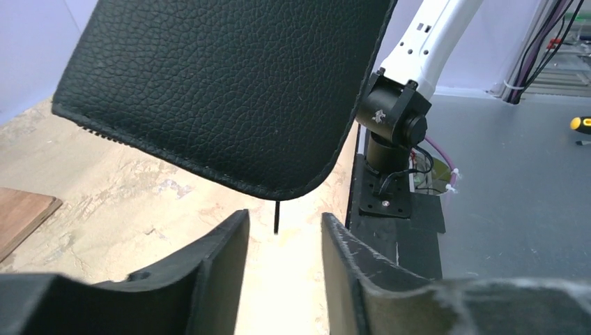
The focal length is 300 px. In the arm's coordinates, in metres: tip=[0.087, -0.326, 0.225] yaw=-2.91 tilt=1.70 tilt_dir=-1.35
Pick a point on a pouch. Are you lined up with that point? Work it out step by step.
Pouch: pixel (224, 91)
Spot straight below the gripper: (284, 219)
Error right in the image ≈ -0.012 m
Error up in the image ≈ -0.015 m (as if seen from straight overhead; perspective puts the point's pixel above the landing spot)
Image right, in the arm's axes = (cos(yaw), sin(yaw)) = (cos(-2.91), sin(-2.91)) = (-0.973, -0.230)
Image up, in the arm's axes = (-sin(yaw), cos(yaw)) = (0.230, -0.973)
Move = error right × image right + error up × image up = -0.012 × (-0.973, -0.230) + (-0.015) × (0.230, -0.973) = (0.008, 0.017) m
New position = tip + move = (0.087, -0.326) + (0.008, 0.017) = (0.095, -0.309) m
Distance to move = √(0.008² + 0.017²) = 0.019 m
Lined up (within 0.02 m)? 0.019 < 0.02, so yes
